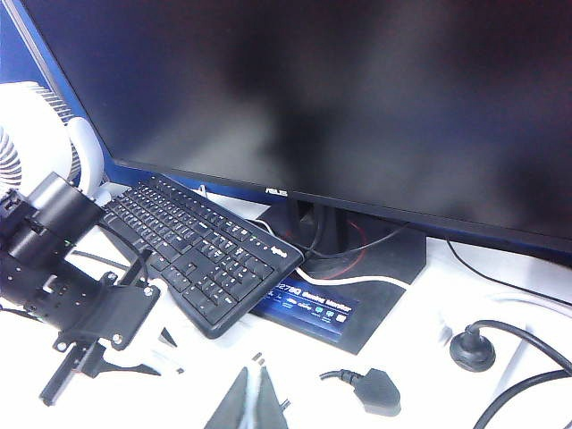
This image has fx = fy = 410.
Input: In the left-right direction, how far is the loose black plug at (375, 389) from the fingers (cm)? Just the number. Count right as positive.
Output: 7.7
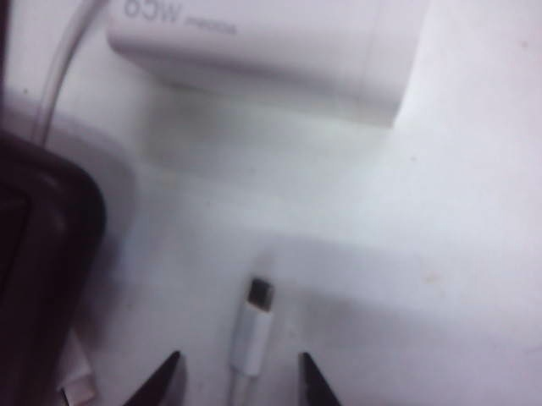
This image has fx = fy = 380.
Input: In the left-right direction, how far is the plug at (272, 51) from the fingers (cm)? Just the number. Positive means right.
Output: 0.8
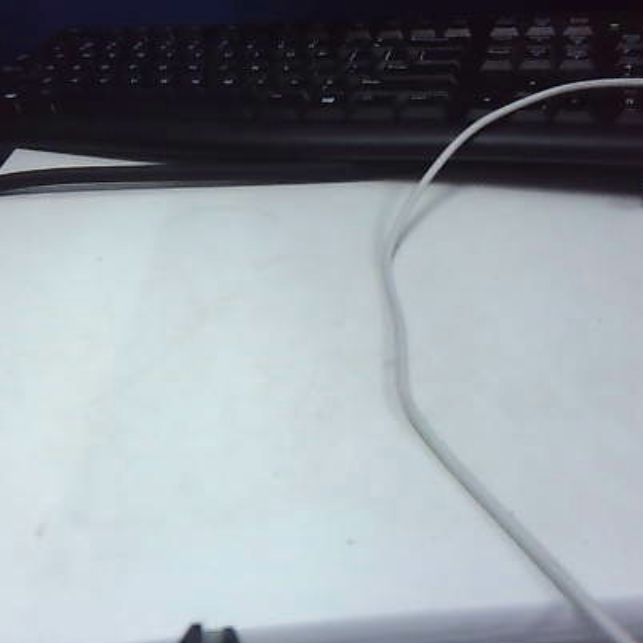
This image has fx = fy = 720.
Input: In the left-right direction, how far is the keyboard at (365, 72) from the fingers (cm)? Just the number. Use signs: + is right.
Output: 4.9
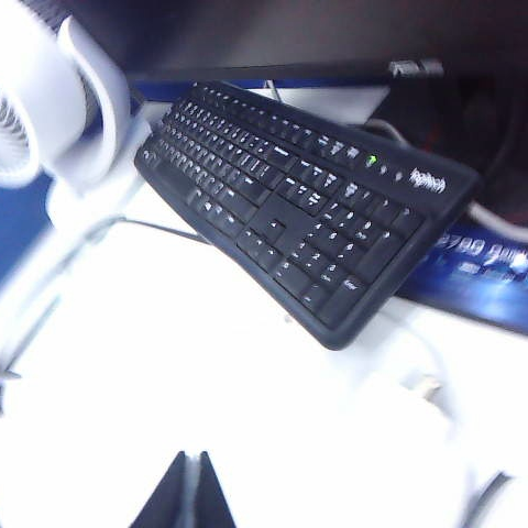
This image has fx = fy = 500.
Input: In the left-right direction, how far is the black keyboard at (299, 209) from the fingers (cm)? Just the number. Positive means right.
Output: 5.2
